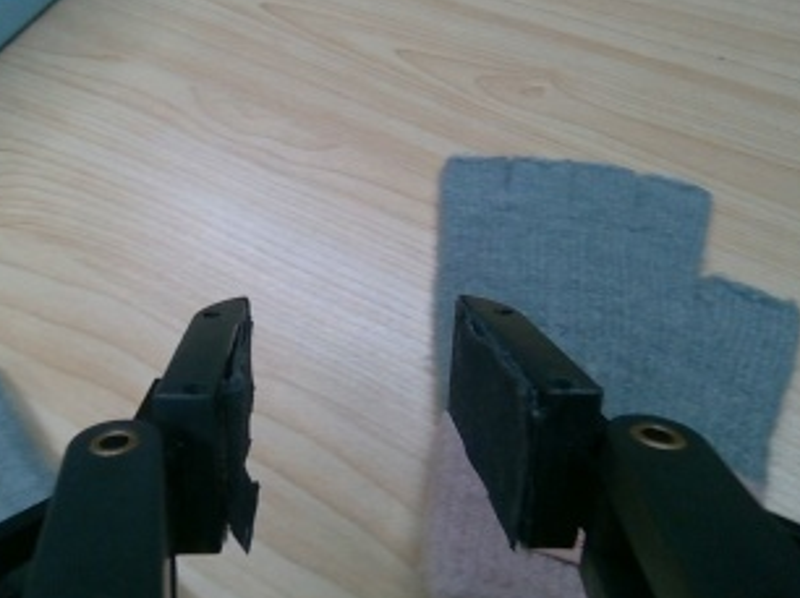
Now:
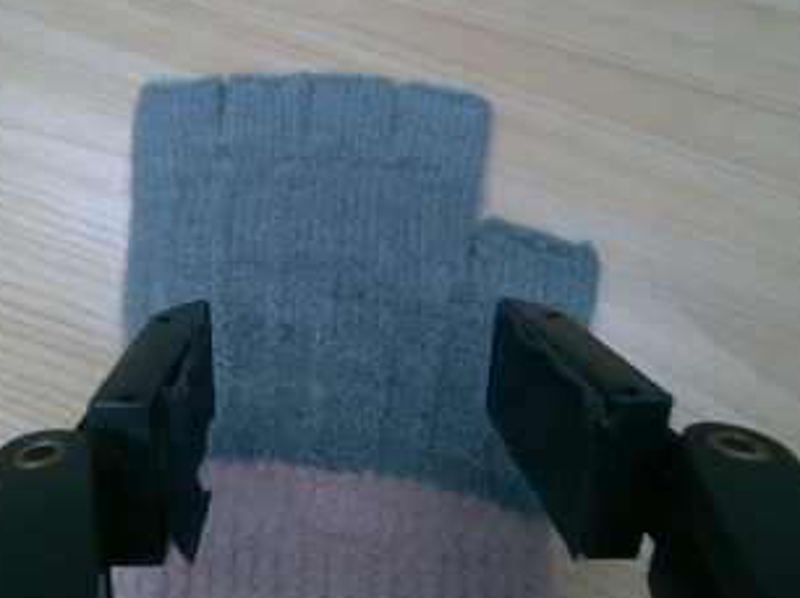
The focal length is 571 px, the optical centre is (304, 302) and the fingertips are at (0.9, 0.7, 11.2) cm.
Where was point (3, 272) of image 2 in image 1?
[343, 269]
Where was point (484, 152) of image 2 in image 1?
[707, 229]
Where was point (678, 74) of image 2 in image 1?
out of view
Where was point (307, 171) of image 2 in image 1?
[574, 226]
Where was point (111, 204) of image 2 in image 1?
[422, 235]
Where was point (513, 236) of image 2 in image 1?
[731, 289]
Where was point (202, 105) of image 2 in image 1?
[495, 175]
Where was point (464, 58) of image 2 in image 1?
[688, 161]
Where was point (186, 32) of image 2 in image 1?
[474, 124]
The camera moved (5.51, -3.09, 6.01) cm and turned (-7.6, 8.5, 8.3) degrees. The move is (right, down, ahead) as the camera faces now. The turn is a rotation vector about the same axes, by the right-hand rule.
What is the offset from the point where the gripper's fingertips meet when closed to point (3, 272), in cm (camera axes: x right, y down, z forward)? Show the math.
Match in image 1: (343, 269)
Lens distortion: small
Corrected for the turn = (343, 269) rotated by (7.6, -8.5, -8.3) degrees = (247, 193)
Shift in x = 247 − 3 = 244 px
Pixels from centre = 247 − 304 = -57 px
Depth = (focal length × move right − pixels from centre × move ahead) / shift = (571 × 5.51 − (-57) × 6.01) / 244 = (3146.21 − (-342.57)) / 244 = 3488.78 / 244 = 14.3 cm
Right of the camera = (x − centre x) × depth / focal length = (3 − 304) × 14.3 / 571 = -7.5 cm
Down from the camera = (y − centre y) × depth / focal length = (272 − 302) × 14.3 / 571 = -0.8 cm
Offset = (right, down, depth) − fingertips = (-7.5, -0.8, 14.3) − (0.9, 0.7, 11.2) = (-8.4, -1.5, 3.1) cm
If I closed now, would that point be between the fingertips? no
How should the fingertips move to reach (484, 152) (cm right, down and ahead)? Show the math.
Match in image 1: (707, 229)
Lens distortion: small
Corrected for the turn = (707, 229) rotated by (7.6, -8.5, -8.3) degrees = (583, 111)
Shift in x = 583 − 484 = 99 px
Pixels from centre = 583 − 304 = 279 px
Depth = (focal length × move right − pixels from centre × move ahead) / shift = (571 × 5.51 − 279 × 6.01) / 99 = (3146.21 − 1676.79) / 99 = 1469.42 / 99 = 14.8 cm
Right of the camera = (x − centre x) × depth / focal length = (484 − 304) × 14.8 / 571 = 4.7 cm
Down from the camera = (y − centre y) × depth / focal length = (152 − 302) × 14.8 / 571 = -3.9 cm
Offset = (right, down, depth) − fingertips = (4.7, -3.9, 14.8) − (0.9, 0.7, 11.2) = (3.8, -4.6, 3.6) cm
If I closed now, would that point be between the fingertips? no
